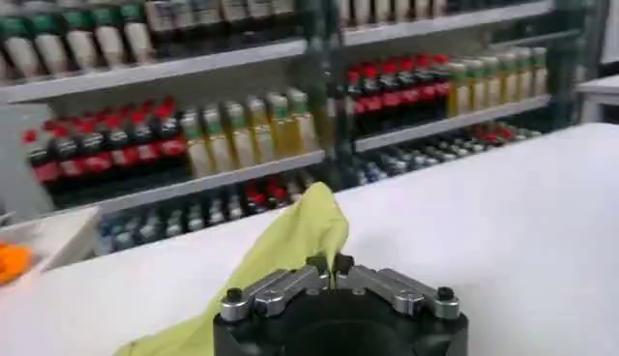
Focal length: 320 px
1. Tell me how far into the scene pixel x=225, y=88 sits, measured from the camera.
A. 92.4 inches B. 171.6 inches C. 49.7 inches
C.
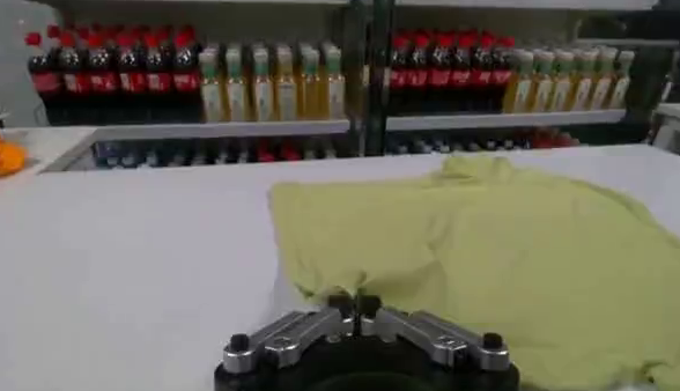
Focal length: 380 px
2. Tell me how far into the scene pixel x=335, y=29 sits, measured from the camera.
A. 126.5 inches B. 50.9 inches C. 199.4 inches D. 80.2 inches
B.
